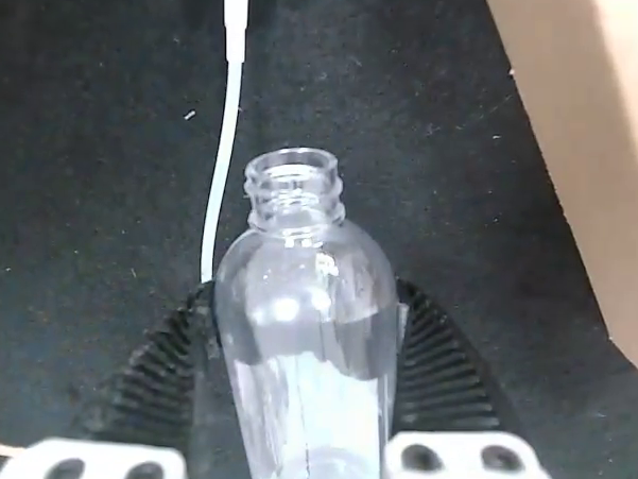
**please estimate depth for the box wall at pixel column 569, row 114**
110 mm

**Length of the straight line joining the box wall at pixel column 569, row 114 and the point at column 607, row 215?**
27 mm

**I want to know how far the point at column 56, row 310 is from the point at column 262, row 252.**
87 mm

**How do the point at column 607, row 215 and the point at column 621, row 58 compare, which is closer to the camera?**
The point at column 621, row 58

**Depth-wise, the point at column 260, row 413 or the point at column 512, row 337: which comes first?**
The point at column 260, row 413

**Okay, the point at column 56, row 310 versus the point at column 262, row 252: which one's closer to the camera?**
The point at column 262, row 252

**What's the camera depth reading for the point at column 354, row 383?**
120 mm

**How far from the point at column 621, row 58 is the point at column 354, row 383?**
87 mm

